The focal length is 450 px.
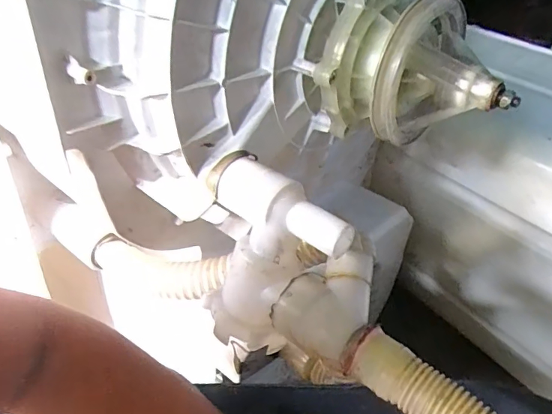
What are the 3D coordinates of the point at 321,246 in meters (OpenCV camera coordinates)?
(0.029, 0.026, 0.295)

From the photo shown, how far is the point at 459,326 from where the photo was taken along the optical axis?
697 mm

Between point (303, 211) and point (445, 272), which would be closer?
point (303, 211)

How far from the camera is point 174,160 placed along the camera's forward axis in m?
0.34

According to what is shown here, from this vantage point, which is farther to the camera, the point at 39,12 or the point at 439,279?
the point at 439,279

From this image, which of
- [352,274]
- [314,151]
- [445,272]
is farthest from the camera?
[445,272]

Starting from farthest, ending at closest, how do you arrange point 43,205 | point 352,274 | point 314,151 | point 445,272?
1. point 445,272
2. point 43,205
3. point 314,151
4. point 352,274

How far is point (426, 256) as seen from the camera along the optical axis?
696 millimetres

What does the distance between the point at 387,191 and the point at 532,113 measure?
23.1 centimetres

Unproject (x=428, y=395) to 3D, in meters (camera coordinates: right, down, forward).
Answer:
(0.087, 0.107, 0.258)

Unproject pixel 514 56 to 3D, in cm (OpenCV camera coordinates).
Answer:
(34.2, -21.6, 65.4)

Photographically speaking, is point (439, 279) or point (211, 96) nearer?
point (211, 96)

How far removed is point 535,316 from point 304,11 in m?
0.49

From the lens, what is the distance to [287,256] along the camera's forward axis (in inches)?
12.66

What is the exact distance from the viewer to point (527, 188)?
519 millimetres

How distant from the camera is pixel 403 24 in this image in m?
0.31

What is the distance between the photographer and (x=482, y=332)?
2.181 feet

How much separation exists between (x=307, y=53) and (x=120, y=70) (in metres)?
0.14

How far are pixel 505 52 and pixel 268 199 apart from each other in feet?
1.75

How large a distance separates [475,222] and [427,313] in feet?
0.70

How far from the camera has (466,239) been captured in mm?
619

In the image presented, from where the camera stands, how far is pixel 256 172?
0.33 meters

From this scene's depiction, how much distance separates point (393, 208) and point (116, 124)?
394mm
